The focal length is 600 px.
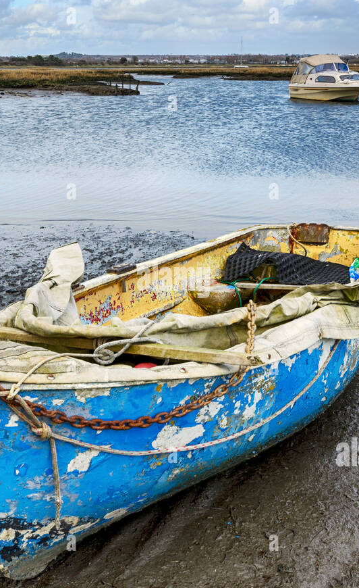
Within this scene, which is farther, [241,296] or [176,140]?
[176,140]

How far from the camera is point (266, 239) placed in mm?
8280

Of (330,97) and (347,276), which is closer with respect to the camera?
(347,276)

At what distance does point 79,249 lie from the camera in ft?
18.7

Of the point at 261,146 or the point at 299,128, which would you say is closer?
the point at 261,146

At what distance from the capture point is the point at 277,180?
55.2 ft

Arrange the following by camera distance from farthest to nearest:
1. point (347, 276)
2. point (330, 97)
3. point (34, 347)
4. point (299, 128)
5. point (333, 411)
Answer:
point (330, 97), point (299, 128), point (347, 276), point (333, 411), point (34, 347)

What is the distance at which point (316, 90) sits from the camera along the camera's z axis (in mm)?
37570

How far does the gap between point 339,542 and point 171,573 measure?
4.01 feet

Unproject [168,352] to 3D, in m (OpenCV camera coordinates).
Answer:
(-0.08, 0.40, 4.07)

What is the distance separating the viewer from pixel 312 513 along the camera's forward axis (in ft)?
14.6

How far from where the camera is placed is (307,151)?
21.2 meters

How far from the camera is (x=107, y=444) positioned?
3723mm

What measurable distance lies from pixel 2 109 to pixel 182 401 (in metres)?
34.8

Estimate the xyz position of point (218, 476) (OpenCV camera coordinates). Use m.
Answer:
(0.32, 1.48, 4.85)

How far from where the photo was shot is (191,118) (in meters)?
31.9

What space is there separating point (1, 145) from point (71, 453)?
20.8 meters

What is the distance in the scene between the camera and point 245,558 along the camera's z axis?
4.00m

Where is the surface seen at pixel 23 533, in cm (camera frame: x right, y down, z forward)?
(-96, 147, 362)

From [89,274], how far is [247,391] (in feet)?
17.2

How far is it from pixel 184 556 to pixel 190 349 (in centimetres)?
140

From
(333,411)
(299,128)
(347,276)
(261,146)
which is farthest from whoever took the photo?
(299,128)

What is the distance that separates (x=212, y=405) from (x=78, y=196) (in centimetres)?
1129
